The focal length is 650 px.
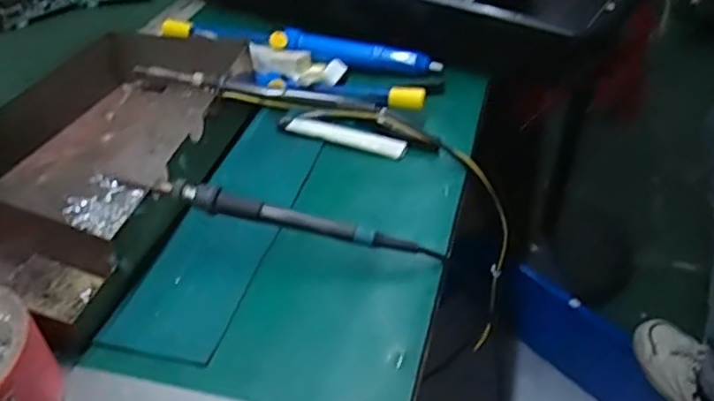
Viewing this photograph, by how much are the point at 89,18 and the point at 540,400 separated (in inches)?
39.97

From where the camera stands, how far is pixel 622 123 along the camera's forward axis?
1.647m

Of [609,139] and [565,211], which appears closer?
[565,211]

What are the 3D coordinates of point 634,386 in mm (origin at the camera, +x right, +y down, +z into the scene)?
(477, 319, 1122)

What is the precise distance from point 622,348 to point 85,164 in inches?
35.87

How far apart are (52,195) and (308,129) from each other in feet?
0.756

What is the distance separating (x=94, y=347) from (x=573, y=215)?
3.931 ft

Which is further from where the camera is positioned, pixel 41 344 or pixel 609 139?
pixel 609 139

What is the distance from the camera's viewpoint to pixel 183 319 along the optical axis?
0.455 meters

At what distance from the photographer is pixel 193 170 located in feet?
1.717

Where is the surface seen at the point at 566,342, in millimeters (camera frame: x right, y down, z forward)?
(390, 264, 1215)

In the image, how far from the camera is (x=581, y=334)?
1174mm

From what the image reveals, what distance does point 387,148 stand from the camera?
23.68 inches

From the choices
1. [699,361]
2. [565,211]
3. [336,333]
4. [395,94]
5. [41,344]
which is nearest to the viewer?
[41,344]

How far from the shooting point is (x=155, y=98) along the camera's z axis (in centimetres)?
67.1

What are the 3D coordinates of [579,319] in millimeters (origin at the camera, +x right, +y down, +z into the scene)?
(396, 212, 1164)

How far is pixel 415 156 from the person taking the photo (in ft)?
1.942

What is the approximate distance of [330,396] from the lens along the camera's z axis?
410mm

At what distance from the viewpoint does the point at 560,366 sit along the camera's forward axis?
125.8 centimetres

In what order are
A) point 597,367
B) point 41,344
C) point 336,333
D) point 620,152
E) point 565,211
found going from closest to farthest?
1. point 41,344
2. point 336,333
3. point 597,367
4. point 565,211
5. point 620,152

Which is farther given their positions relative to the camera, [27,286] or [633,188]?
[633,188]

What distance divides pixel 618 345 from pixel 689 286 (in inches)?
17.21

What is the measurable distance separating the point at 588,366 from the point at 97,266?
99.3 cm
